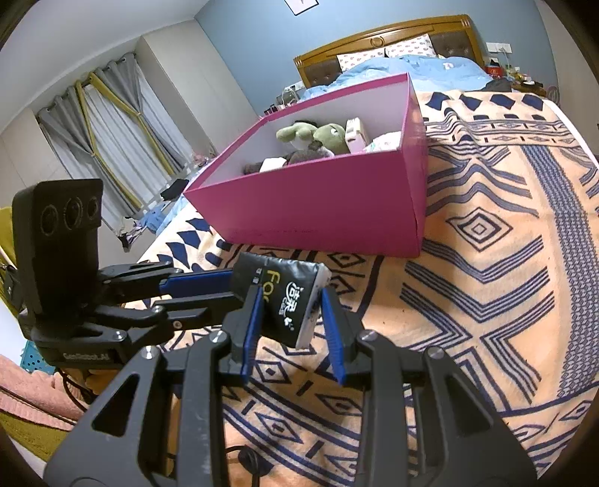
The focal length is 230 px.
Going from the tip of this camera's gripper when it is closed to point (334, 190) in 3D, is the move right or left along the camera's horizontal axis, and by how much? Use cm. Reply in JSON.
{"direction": "right", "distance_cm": 2.9}

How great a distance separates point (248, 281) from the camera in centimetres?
13.2

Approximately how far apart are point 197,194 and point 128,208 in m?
2.118

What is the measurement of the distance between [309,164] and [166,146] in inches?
97.58

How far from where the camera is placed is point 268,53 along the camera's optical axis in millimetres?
1735

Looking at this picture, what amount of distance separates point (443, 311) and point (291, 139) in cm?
30.2

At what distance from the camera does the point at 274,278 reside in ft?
0.400

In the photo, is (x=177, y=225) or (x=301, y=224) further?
(x=177, y=225)

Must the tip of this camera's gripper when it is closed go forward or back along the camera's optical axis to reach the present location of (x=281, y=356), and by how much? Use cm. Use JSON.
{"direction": "forward", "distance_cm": 3.3}

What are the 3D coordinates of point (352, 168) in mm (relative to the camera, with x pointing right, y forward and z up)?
(37, 132, 41)

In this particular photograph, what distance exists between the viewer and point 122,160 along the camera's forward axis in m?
1.736

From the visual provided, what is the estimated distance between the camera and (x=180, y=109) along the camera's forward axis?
1.880 m

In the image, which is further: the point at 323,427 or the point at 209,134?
the point at 209,134

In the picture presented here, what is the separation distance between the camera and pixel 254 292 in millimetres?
109

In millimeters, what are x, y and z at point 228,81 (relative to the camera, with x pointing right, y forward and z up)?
(-684, 2076, 1699)

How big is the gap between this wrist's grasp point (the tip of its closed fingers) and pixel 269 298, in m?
0.016

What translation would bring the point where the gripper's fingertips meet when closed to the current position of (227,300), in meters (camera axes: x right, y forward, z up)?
(-0.039, 0.003, -0.003)

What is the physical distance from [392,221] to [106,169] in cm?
234.3

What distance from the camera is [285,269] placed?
0.394ft

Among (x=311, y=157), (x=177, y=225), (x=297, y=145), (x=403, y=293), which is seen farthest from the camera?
(x=177, y=225)

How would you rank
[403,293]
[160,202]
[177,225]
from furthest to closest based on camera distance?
[160,202], [177,225], [403,293]

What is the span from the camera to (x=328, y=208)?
171 mm

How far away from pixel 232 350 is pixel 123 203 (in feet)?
7.596

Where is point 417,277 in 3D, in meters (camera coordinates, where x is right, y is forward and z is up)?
(0.096, 0.153, -0.032)

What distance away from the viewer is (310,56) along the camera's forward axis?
1.577 meters

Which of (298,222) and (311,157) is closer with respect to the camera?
(298,222)

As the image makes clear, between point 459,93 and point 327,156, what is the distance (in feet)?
1.058
